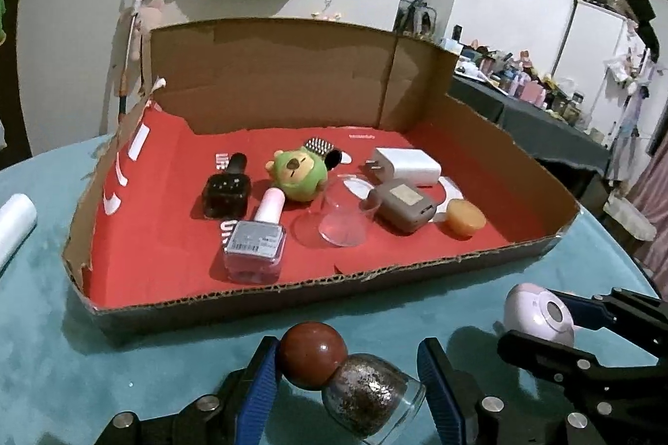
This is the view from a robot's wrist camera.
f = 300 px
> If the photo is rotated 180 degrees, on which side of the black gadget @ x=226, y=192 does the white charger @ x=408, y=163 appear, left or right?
left
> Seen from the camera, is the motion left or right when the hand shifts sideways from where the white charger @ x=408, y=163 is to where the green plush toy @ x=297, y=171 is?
left
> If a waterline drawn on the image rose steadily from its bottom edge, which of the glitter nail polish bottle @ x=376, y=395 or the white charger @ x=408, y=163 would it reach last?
the white charger
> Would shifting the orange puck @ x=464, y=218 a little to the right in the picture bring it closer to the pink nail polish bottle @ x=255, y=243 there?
no
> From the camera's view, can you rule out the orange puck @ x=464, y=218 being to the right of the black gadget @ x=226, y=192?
no
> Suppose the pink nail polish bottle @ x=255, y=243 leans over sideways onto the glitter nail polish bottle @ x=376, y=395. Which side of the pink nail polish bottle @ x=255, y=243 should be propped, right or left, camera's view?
right
